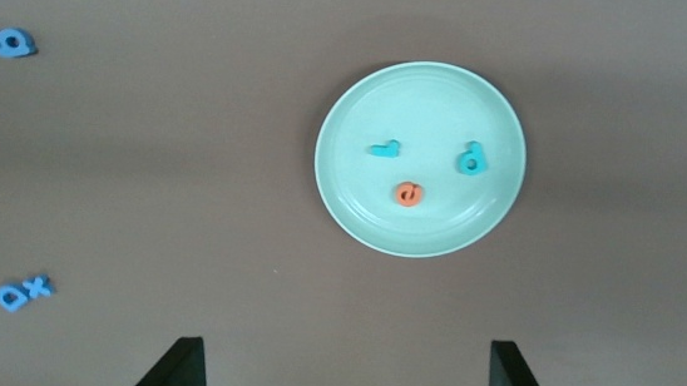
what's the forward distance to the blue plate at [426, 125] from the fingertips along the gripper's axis ~311 millimeters
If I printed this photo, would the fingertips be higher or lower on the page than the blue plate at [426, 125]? lower
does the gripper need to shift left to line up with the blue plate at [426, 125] no
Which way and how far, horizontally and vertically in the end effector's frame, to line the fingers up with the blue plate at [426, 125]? right 54 millimeters and up 71 millimeters
